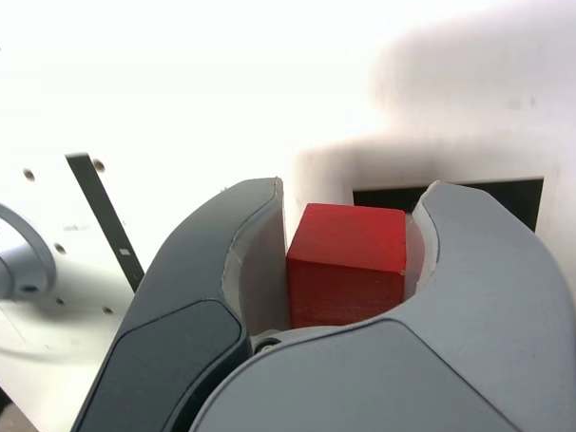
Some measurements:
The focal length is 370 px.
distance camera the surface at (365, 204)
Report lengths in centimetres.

22.1 centimeters

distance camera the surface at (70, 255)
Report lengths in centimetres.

30.3 centimeters

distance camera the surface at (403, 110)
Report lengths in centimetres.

18.9 centimeters

